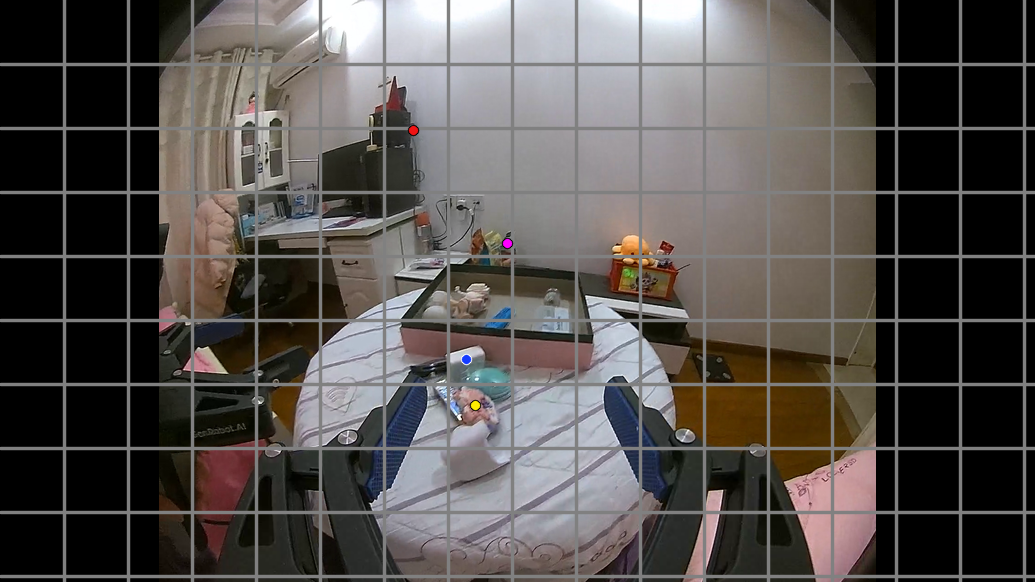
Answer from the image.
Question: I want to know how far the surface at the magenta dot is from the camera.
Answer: 1.385 meters

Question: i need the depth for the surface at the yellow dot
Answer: 0.276 meters

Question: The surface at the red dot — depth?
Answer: 1.395 meters

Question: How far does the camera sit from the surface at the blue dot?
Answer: 0.354 meters

